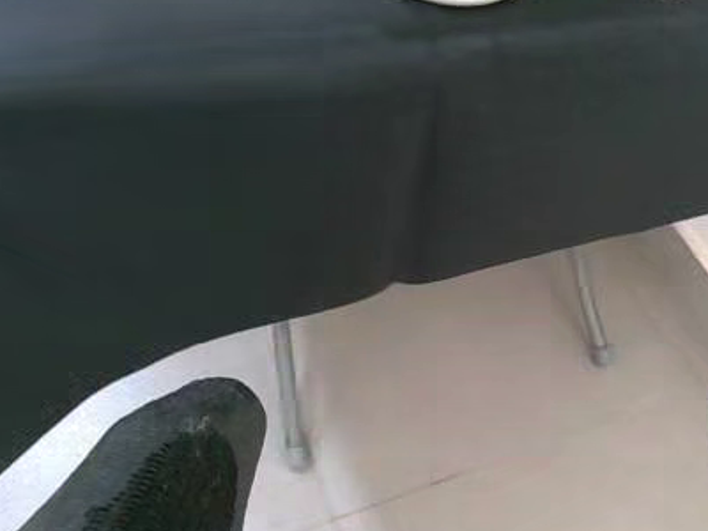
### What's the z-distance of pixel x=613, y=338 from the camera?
105.8 centimetres

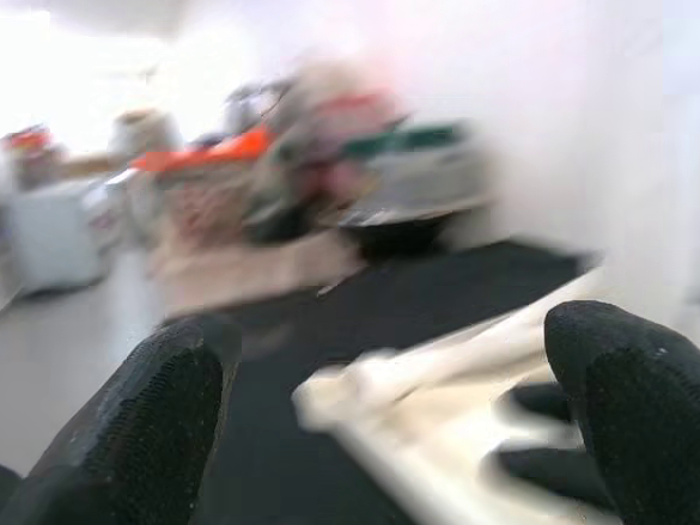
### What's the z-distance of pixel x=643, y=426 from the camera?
7.0 centimetres

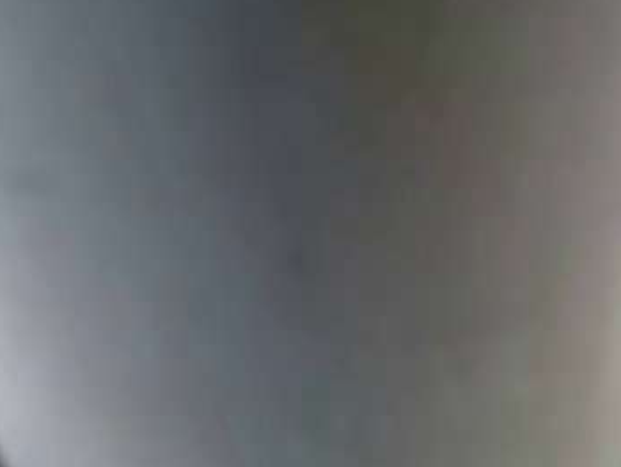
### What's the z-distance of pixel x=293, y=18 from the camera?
5.0 centimetres

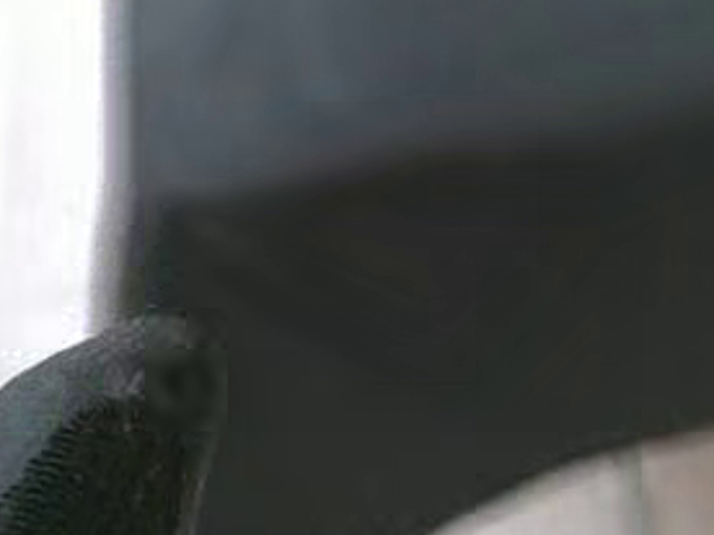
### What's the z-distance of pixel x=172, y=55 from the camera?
29.6 centimetres

